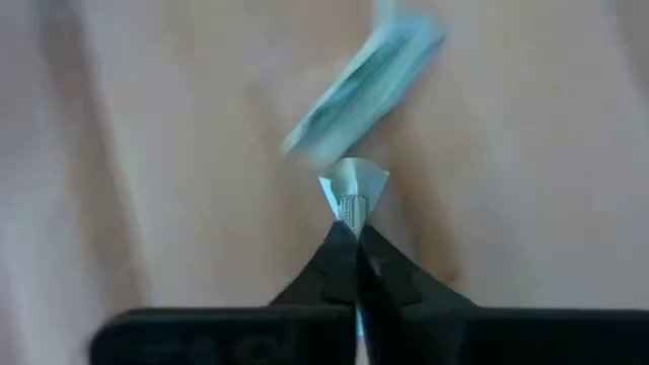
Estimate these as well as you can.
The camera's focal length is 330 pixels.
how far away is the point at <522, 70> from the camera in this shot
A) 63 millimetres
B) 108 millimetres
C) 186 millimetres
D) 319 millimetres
B) 108 millimetres
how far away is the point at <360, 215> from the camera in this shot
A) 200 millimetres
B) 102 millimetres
B) 102 millimetres
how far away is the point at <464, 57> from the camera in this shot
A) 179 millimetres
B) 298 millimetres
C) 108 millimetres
C) 108 millimetres
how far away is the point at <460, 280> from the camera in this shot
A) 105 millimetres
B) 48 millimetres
A) 105 millimetres
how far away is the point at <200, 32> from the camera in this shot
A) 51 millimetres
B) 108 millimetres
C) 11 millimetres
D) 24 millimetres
B) 108 millimetres
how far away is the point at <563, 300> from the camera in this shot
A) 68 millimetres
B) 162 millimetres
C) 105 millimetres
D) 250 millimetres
C) 105 millimetres
